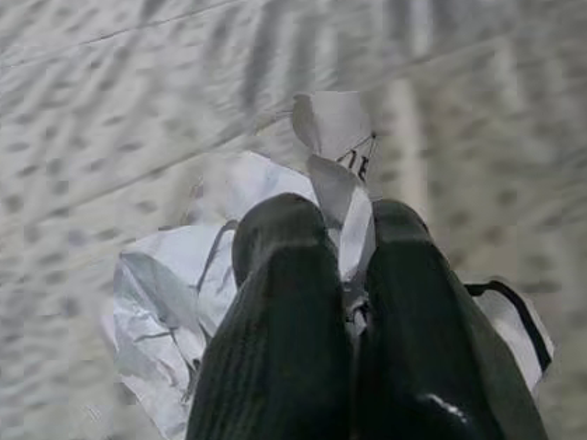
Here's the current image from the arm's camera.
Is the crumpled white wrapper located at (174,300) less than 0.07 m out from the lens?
No.
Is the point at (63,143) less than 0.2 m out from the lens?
No.
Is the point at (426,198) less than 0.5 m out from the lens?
Yes.
